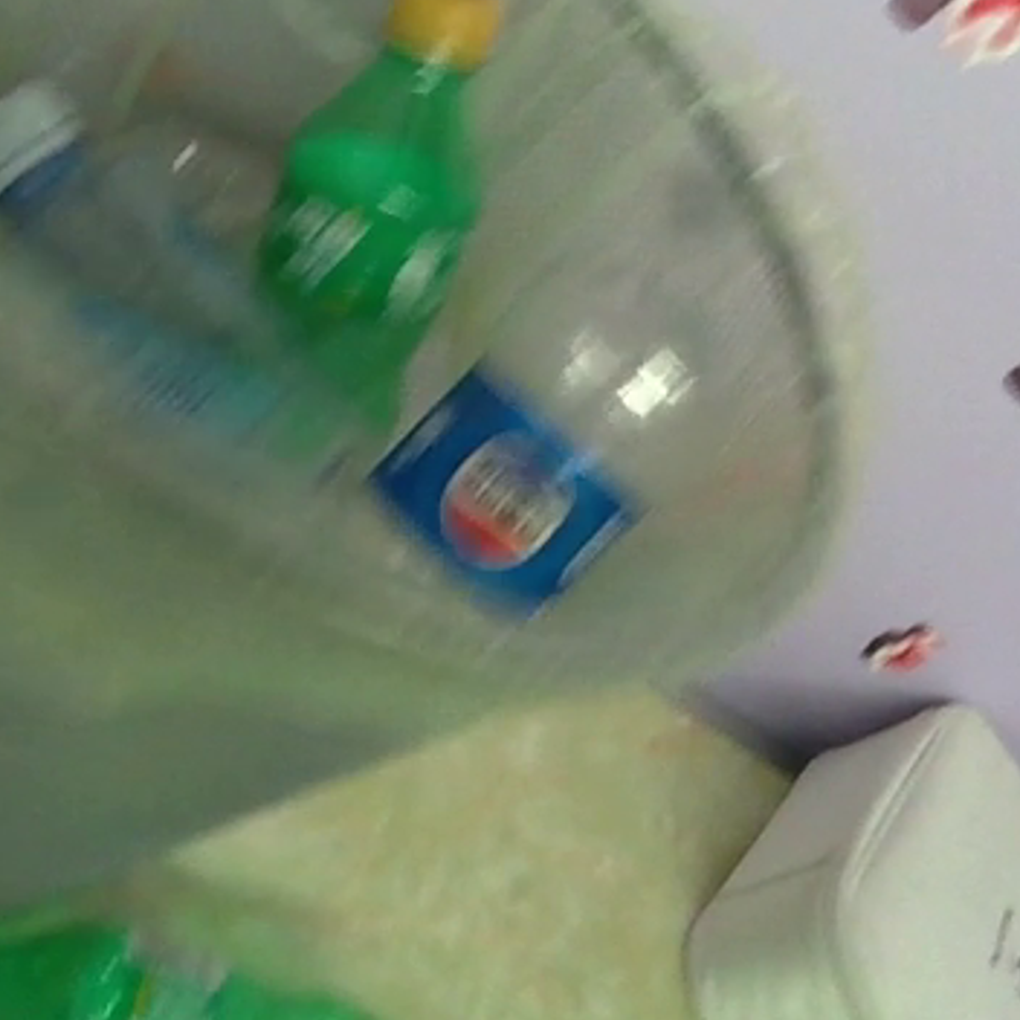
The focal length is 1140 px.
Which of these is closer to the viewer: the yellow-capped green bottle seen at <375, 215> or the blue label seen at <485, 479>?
blue label
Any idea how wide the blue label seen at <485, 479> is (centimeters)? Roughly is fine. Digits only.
5
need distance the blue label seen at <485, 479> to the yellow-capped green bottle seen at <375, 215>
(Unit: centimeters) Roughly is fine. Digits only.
10
